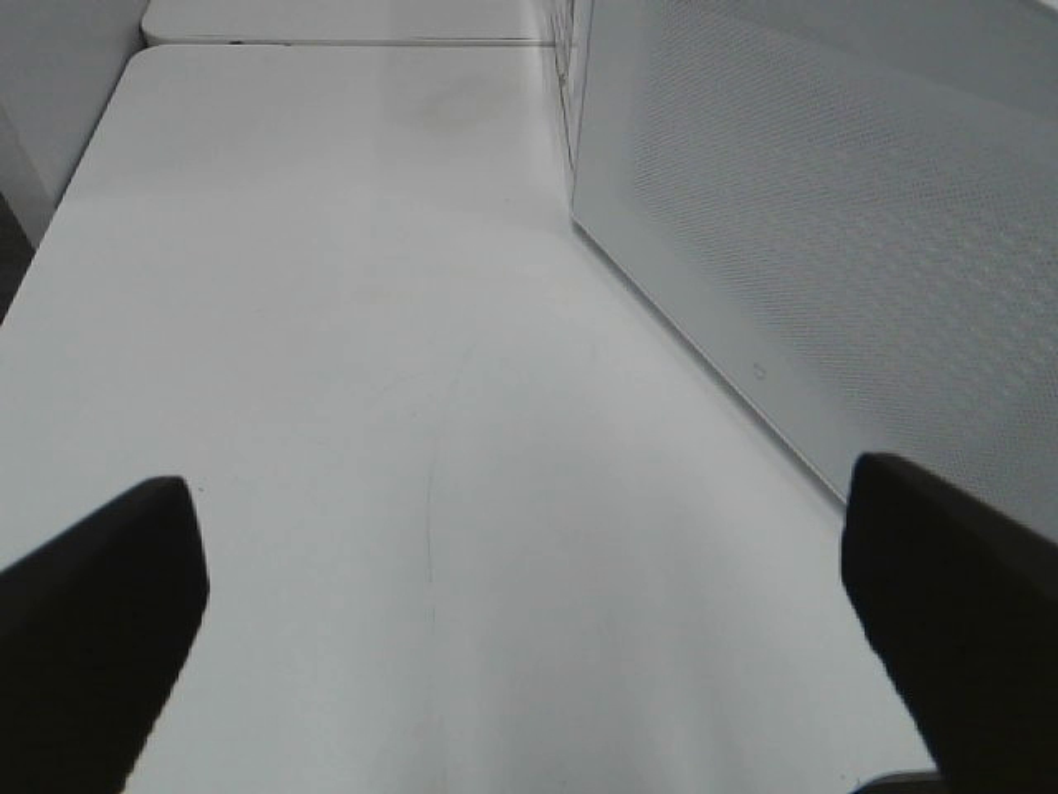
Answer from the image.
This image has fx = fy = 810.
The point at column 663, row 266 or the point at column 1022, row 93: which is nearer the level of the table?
point at column 663, row 266
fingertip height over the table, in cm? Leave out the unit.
25
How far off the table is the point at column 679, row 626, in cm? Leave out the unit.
0
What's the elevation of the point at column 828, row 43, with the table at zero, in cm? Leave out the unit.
20
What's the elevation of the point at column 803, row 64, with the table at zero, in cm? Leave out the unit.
19
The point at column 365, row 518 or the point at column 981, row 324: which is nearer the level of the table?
point at column 365, row 518
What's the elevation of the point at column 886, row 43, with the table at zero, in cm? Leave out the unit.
21
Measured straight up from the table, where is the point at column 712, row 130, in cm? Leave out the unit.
14
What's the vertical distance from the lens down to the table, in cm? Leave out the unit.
36
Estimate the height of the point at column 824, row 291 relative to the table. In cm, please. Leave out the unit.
10
